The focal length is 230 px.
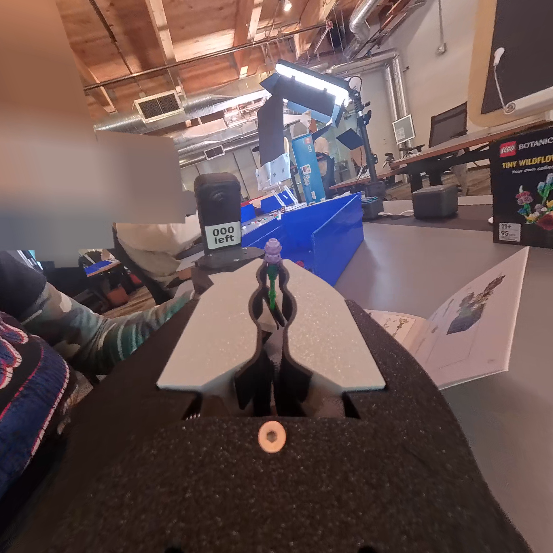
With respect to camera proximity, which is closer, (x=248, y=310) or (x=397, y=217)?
(x=248, y=310)

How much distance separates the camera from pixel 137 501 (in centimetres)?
4.1

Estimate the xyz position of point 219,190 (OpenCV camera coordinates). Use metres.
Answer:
(-0.056, -0.084, 0.228)

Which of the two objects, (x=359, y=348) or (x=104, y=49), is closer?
(x=359, y=348)

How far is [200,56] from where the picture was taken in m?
3.487

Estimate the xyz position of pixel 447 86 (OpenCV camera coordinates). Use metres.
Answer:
(2.953, -3.281, 4.014)

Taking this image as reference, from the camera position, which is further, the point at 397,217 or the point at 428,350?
the point at 397,217

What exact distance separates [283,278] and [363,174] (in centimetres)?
322.0

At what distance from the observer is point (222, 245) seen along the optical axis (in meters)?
0.268

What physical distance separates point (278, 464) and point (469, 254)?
0.390 meters

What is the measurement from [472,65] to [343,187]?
114.48 inches

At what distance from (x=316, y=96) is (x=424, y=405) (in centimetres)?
99.7

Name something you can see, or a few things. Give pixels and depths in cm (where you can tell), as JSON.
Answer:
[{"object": "stem", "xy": [272, 289]}, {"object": "lego set box", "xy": [523, 185], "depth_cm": 27.2}, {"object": "purple blossoms", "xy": [273, 250], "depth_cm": 13.0}, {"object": "blue bin", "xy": [329, 233], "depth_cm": 33.8}]

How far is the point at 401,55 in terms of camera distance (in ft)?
14.885

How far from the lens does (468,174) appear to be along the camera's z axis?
385.7cm

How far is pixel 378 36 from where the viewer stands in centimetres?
410.0

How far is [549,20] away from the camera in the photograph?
286mm

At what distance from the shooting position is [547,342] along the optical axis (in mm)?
174
